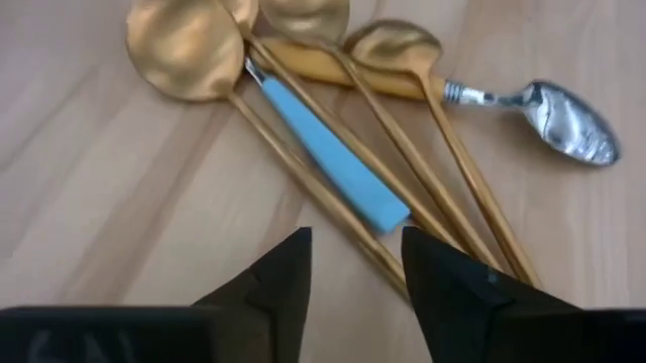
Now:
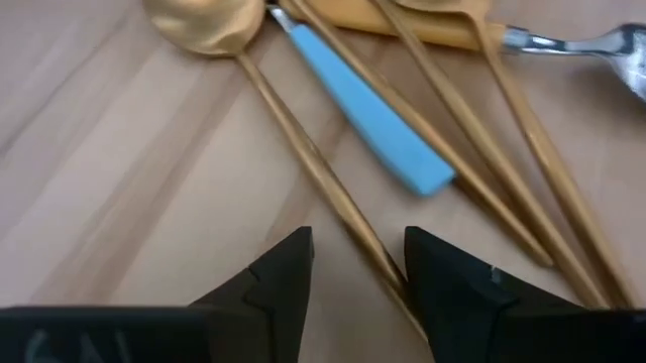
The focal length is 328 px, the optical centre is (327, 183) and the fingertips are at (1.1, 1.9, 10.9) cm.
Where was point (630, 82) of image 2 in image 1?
[540, 129]
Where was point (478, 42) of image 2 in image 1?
[424, 94]
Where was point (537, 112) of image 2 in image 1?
[469, 153]
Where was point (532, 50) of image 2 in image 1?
[466, 100]
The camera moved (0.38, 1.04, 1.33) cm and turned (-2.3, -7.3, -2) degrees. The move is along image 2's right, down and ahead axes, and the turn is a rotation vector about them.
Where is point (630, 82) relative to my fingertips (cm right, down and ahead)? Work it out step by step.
In image 1: (540, 129)
Lens distortion: small
With the camera's turn undone = (540, 129) rotated by (2.3, 7.3, 2) degrees = (609, 118)
Parallax in y = 118 - 82 = 36 px
Pixels from centre = 118 - 183 = -65 px
Depth = (focal length × move down - pixels from centre × move ahead) / parallax = (328 × 1.04 - (-65) × 1.33) / 36 = (341.12 - (-86.45)) / 36 = 427.57 / 36 = 11.9 cm
Right of the camera ≈ 11.2 cm
Down from the camera ≈ -3.7 cm
From the fingertips = (right, down, depth) - fingertips = (11.2, -3.7, 11.9) - (1.1, 1.9, 10.9) = (10.1, -5.6, 1.0) cm
Between the fingers? no
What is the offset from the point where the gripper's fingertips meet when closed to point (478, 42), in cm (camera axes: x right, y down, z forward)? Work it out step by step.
In image 1: (424, 94)
Lens distortion: small
With the camera's turn undone = (424, 94) rotated by (2.3, 7.3, 2) degrees = (477, 79)
Parallax in y = 79 - 42 = 37 px
Pixels from centre = 79 - 183 = -104 px
Depth = (focal length × move down - pixels from centre × move ahead) / parallax = (328 × 1.04 - (-104) × 1.33) / 37 = (341.12 - (-138.32)) / 37 = 479.44 / 37 = 13.0 cm
Right of the camera = (x - centre x) × depth / focal length = (478 - 327) × 13.0 / 328 = 6.0 cm
Down from the camera = (y - centre y) × depth / focal length = (42 - 183) × 13.0 / 328 = -5.6 cm
From the fingertips = (right, down, depth) - fingertips = (6.0, -5.6, 13.0) - (1.1, 1.9, 10.9) = (4.9, -7.5, 2.1) cm
Between the fingers? no
